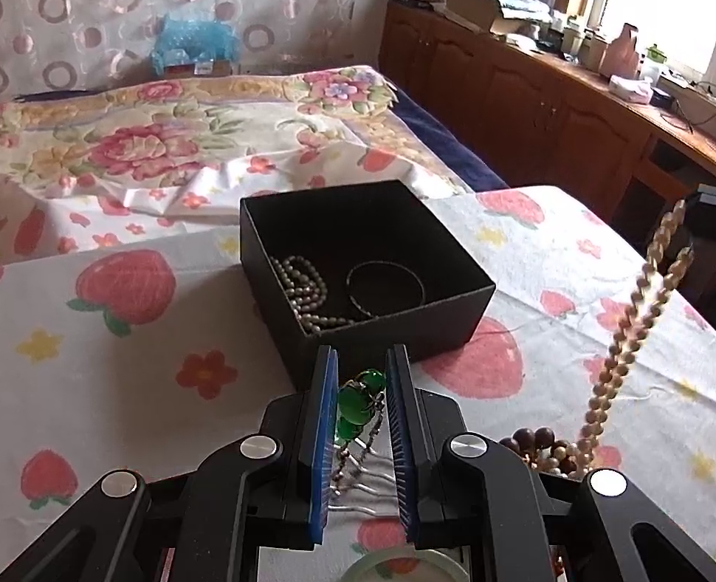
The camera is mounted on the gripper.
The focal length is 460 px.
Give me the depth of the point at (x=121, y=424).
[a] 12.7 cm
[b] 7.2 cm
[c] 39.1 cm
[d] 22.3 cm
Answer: d
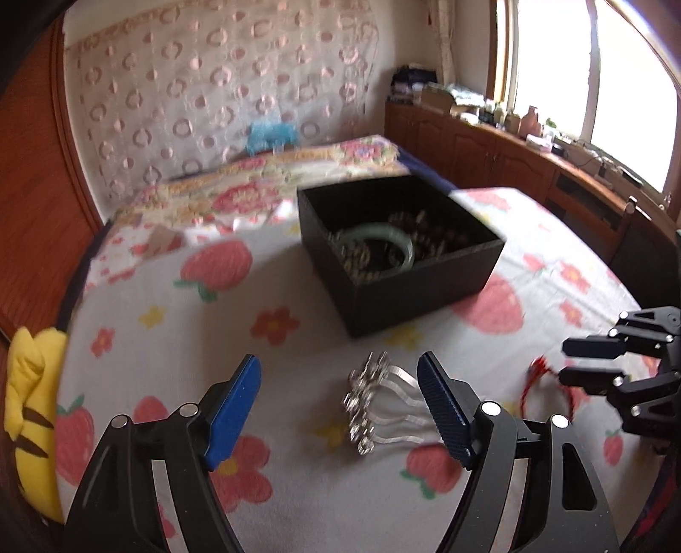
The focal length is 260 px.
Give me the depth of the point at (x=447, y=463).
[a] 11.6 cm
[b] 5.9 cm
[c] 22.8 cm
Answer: a
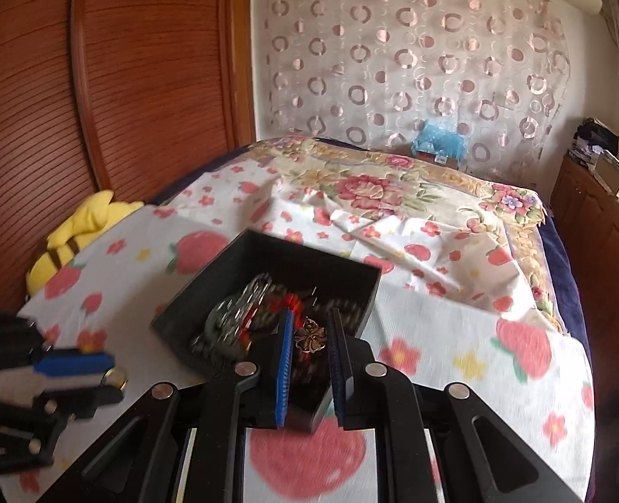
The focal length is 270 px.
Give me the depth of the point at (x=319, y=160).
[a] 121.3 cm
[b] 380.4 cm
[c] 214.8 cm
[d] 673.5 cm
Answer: a
